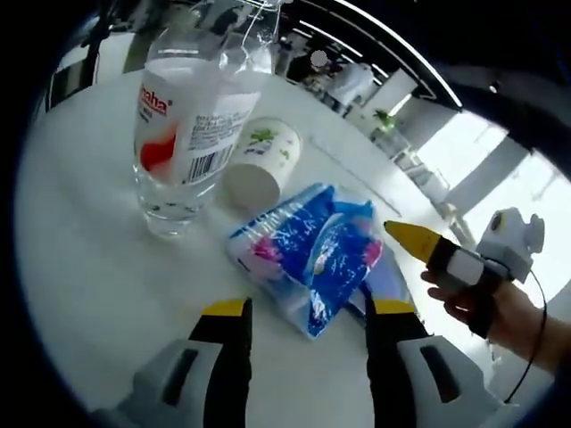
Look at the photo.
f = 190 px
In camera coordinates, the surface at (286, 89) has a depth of 24.0 in.
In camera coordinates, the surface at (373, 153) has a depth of 27.3 in.
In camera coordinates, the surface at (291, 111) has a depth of 17.2 in.
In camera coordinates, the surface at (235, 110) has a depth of 2.5 in.
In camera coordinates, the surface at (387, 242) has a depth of 12.0 in.
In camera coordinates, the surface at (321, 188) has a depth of 7.9 in.
